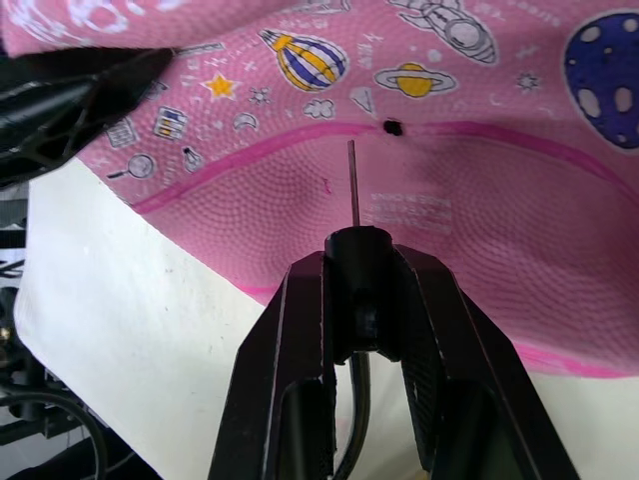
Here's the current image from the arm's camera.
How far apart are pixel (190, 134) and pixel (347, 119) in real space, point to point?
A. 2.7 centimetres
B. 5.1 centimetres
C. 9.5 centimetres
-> B. 5.1 centimetres
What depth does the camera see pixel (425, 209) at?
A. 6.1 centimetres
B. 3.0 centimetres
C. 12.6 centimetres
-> C. 12.6 centimetres
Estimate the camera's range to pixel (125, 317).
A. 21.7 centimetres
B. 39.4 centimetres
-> B. 39.4 centimetres
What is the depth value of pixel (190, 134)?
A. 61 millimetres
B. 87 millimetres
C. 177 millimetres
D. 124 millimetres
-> D. 124 millimetres
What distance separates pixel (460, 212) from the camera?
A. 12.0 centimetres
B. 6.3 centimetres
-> A. 12.0 centimetres
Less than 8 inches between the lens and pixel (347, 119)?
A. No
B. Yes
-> B. Yes
